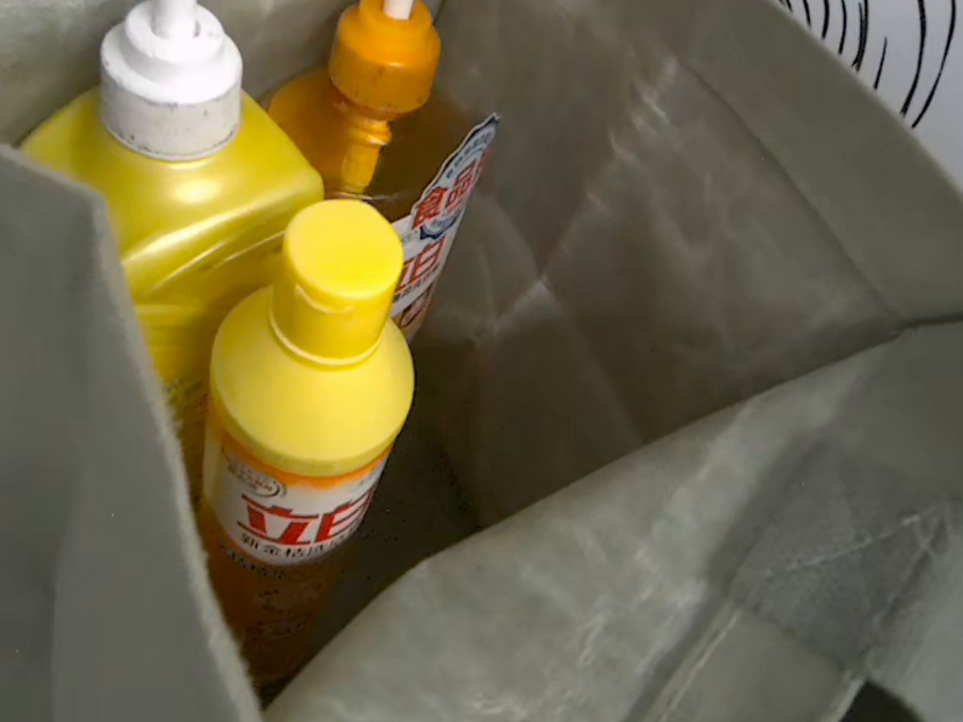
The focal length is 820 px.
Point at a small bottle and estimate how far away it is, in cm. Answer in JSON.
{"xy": [310, 362], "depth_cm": 19.4}
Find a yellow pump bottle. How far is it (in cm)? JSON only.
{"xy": [164, 140], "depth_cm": 20.3}
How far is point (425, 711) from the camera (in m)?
0.17
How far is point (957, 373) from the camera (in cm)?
17.5
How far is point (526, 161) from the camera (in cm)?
29.3
